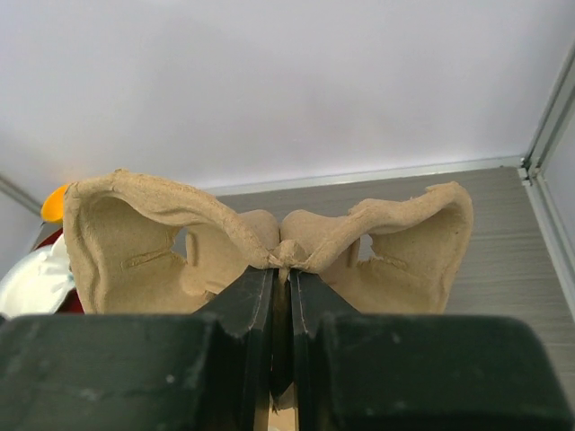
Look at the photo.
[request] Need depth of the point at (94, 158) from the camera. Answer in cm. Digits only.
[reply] 79.4
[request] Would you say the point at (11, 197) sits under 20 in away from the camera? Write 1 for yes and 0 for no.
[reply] 0
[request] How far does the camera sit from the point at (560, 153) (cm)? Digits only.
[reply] 57.8
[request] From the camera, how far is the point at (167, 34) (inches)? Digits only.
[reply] 21.1
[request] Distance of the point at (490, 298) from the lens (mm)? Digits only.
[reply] 536
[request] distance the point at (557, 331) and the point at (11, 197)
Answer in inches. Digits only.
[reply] 46.5
